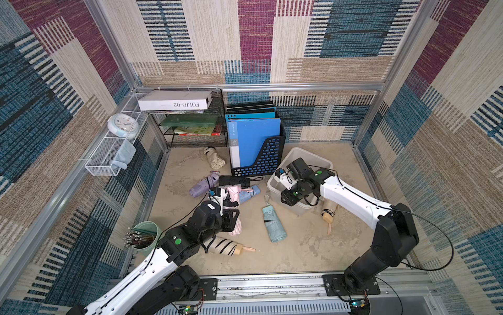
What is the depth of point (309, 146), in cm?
122.9
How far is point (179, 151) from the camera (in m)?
1.22
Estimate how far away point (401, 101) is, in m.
0.89
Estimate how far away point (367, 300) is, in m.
0.73
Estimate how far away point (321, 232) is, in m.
0.89
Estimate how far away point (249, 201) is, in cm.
98.0
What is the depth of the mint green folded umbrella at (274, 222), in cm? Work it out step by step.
Real size ≈ 16.7 cm
Opposite edges: (268, 205), (280, 240)
Size in the image = √((280 - 268)² + (240 - 205)²) = 37 px
Focal length ≈ 200 px
Depth = focal length · real size / size in the image = 200 · 16.7 / 37 = 90.3 cm
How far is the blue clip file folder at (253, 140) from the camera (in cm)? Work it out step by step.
Real size ≈ 22.8 cm
Opposite edges: (253, 117), (253, 163)
Size in the image = 163 - 117 = 46 px
Depth = focal length · real size / size in the image = 200 · 22.8 / 46 = 99.1 cm
